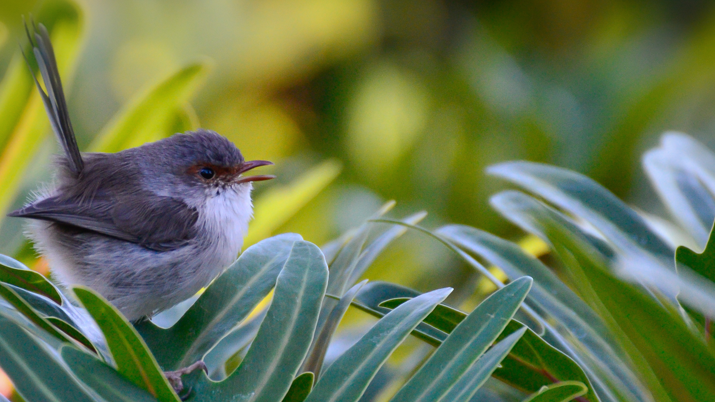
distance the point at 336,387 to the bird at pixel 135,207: 16.1 cm.
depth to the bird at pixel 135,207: 43.5 cm.
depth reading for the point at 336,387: 28.6 cm.
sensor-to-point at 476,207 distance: 55.4 cm.
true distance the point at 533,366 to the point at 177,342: 8.5 cm.
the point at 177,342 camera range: 32.5 cm.
